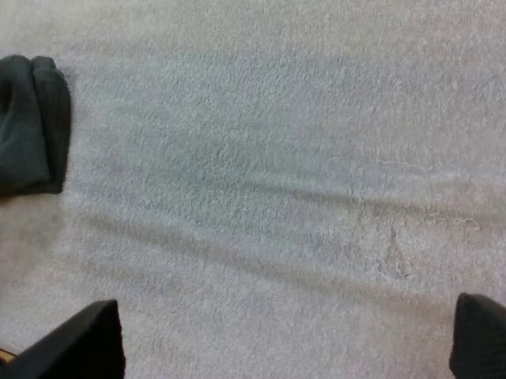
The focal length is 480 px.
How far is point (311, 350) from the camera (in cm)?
34.9
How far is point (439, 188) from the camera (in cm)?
33.8
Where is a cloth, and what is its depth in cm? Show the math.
Pixel: (34, 91)
Edges: (35, 58), (35, 193)
Span in pixels = 193 - 58 = 135 px
True span ≈ 15.5 cm
Distance = focal length * true span / span in pixels = 480 * 15.5 / 135 = 55.1 cm
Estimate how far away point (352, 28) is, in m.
0.40
